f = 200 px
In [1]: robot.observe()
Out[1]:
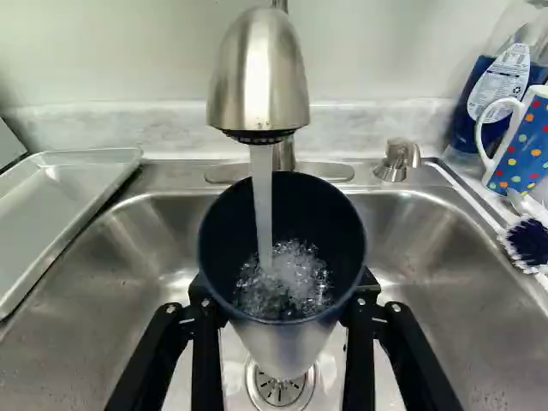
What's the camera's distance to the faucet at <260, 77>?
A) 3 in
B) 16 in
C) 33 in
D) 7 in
A
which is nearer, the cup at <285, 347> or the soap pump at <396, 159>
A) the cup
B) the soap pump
A
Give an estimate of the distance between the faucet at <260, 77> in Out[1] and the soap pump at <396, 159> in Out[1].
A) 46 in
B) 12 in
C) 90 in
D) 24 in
B
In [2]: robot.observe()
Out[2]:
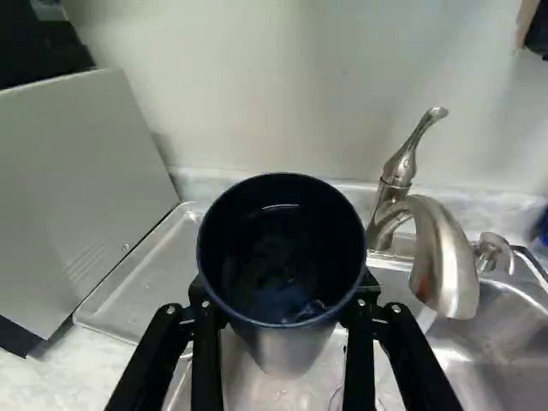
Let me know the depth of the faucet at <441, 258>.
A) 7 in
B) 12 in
A
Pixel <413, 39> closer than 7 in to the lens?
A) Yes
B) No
B
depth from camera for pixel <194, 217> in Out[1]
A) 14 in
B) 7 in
A
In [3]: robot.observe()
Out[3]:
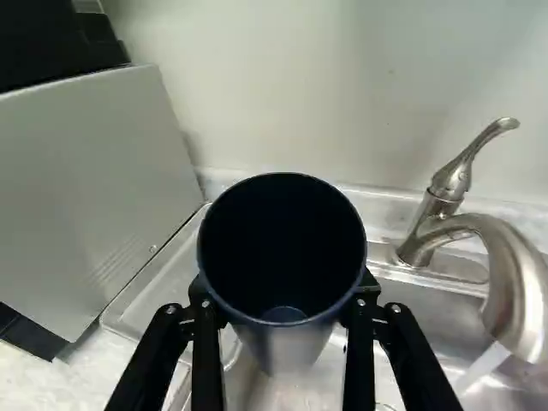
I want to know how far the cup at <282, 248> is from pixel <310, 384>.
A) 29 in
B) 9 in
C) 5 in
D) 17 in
D
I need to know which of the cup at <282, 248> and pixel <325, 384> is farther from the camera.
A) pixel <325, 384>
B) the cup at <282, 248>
A
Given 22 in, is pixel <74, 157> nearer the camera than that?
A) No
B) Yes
B
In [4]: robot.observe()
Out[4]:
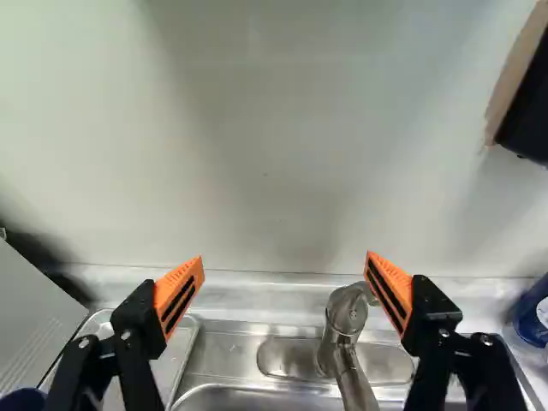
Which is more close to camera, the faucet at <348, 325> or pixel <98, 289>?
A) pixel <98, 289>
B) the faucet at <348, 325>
B
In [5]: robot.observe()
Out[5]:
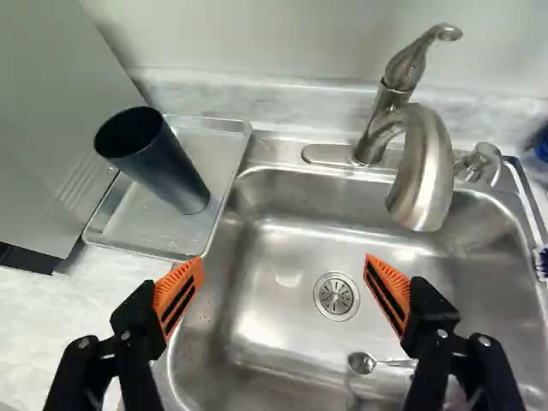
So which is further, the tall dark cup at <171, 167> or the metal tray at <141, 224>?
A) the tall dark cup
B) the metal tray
B
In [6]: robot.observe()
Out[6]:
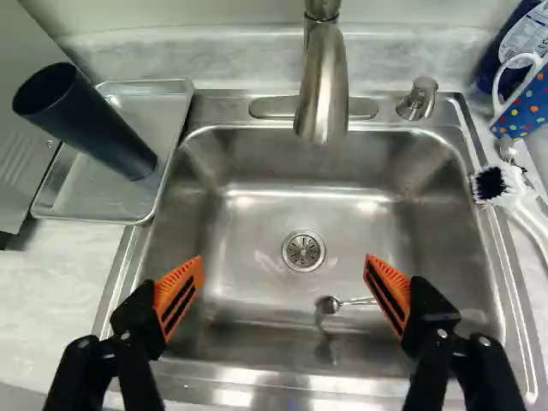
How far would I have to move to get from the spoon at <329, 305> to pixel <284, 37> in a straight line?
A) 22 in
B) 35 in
A
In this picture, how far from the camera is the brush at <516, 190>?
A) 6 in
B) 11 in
B
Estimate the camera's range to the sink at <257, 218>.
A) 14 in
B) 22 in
B
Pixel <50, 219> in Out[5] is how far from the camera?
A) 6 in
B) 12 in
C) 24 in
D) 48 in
B
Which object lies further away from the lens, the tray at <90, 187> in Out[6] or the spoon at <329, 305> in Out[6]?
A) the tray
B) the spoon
B
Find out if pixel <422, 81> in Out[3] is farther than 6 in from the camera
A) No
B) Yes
B
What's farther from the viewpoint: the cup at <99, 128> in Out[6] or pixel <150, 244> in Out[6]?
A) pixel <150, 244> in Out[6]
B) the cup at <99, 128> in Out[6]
A
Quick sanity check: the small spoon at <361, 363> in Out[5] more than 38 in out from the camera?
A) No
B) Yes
A
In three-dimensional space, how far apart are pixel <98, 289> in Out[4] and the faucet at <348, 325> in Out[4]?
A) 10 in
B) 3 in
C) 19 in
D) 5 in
C
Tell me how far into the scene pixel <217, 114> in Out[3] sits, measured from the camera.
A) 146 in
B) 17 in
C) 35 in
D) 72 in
B
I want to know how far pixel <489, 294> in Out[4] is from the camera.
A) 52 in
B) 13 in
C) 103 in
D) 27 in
B
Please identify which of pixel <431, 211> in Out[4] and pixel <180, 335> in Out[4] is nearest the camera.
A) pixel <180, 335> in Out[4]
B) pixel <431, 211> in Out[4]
B
